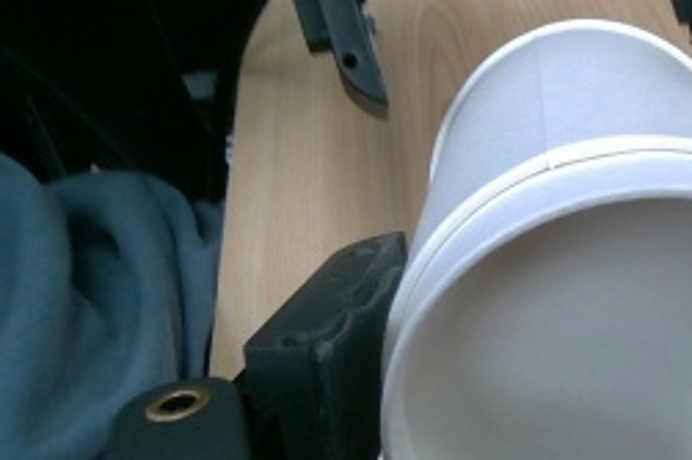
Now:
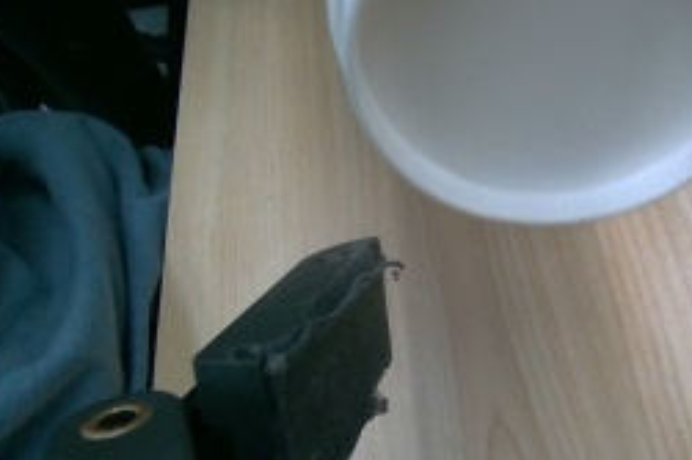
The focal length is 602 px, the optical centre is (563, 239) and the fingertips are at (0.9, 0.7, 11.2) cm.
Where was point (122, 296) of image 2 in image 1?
[180, 339]
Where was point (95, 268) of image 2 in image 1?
[158, 313]
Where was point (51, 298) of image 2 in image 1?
[118, 343]
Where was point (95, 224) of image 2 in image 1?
[157, 273]
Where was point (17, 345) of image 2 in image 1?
[90, 386]
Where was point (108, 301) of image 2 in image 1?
[169, 343]
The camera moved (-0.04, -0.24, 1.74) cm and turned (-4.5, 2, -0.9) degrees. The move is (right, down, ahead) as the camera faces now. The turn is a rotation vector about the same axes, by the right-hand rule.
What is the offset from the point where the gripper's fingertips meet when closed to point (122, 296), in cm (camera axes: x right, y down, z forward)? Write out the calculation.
Same point in image 1: (180, 339)
Lens distortion: small
With the camera's turn undone = (180, 339) rotated by (4.5, -2, 0.9) degrees = (153, 286)
Shift in x = 153 − 122 = 31 px
Pixels from centre = 153 − 563 = -410 px
Depth = (focal length × move right − pixels from centre × move ahead) / shift = (602 × (-0.04) − (-410) × 1.74) / 31 = (-24.08 − (-713.4)) / 31 = 689.32 / 31 = 22.2 cm
Right of the camera ≈ -16.5 cm
Down from the camera ≈ 2.1 cm
Offset = (right, down, depth) − fingertips = (-16.5, 2.1, 22.2) − (0.9, 0.7, 11.2) = (-17.4, 1.4, 11.0) cm
Is that point where the fingertips would close? no
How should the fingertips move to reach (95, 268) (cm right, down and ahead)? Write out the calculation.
Same point in image 1: (158, 313)
Lens distortion: small
With the camera's turn undone = (158, 313) rotated by (4.5, -2, 0.9) degrees = (129, 260)
Shift in x = 129 − 95 = 34 px
Pixels from centre = 129 − 563 = -434 px
Depth = (focal length × move right − pixels from centre × move ahead) / shift = (602 × (-0.04) − (-434) × 1.74) / 34 = (-24.08 − (-755.16)) / 34 = 731.08 / 34 = 21.5 cm
Right of the camera ≈ -17.0 cm
Down from the camera ≈ 1.1 cm
Offset = (right, down, depth) − fingertips = (-17.0, 1.1, 21.5) − (0.9, 0.7, 11.2) = (-17.9, 0.4, 10.3) cm
Is that point where the fingertips would close? no
